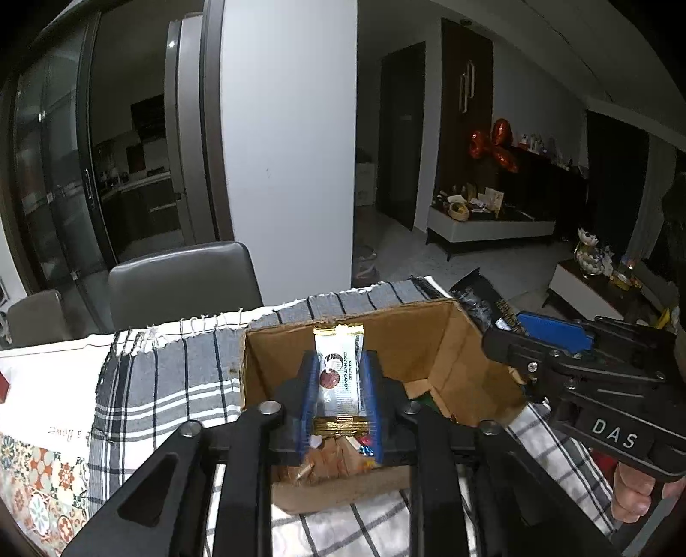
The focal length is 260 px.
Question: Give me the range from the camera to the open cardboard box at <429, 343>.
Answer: approximately 309 millimetres

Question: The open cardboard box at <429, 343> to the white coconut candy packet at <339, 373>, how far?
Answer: approximately 221 millimetres

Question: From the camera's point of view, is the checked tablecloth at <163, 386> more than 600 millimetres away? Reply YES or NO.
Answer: NO

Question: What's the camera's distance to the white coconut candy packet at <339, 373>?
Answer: approximately 119 millimetres

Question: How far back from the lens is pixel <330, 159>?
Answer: approximately 1097 millimetres

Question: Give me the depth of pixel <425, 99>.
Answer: approximately 1908 millimetres

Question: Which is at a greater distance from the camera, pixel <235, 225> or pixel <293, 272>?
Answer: pixel <293, 272>

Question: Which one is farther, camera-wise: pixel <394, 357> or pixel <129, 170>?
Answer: pixel <129, 170>

